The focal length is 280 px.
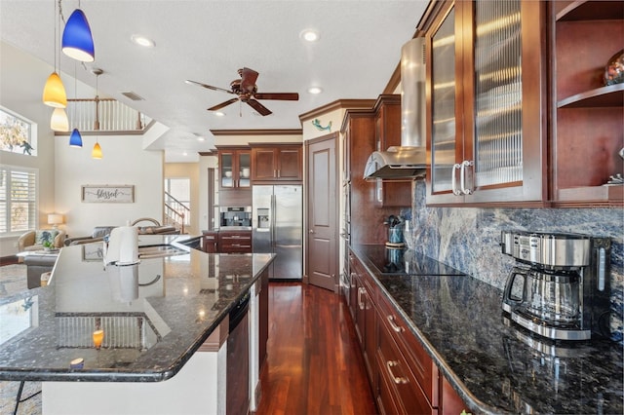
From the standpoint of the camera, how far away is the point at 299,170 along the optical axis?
5355mm

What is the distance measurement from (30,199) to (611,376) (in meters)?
10.2

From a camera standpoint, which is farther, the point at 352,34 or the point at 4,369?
the point at 352,34

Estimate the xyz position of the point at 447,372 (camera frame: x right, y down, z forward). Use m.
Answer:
(0.36, 0.44, 0.76)

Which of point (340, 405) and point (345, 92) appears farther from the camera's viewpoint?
point (345, 92)

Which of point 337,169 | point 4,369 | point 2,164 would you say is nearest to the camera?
point 4,369

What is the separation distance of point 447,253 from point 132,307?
2040 mm

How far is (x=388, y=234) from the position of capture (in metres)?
3.37

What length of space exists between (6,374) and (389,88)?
4.03 m

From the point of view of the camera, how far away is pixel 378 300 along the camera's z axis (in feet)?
5.71

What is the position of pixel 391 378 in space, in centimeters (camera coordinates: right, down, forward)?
(40, 86, 142)

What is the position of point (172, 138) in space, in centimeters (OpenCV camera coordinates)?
(-332, -163, 673)

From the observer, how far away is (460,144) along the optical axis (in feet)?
4.17

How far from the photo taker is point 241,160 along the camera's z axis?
5891 mm

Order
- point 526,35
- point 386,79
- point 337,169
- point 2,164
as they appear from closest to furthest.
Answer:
point 526,35 < point 386,79 < point 337,169 < point 2,164

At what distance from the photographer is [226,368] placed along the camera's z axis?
1239mm

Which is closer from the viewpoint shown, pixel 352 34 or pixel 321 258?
pixel 352 34

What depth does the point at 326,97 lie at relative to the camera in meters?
4.20

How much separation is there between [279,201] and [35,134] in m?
7.02

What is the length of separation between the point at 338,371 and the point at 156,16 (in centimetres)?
334

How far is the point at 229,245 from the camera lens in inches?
218

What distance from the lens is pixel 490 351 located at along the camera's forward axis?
85cm

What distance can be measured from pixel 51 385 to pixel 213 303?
0.64m
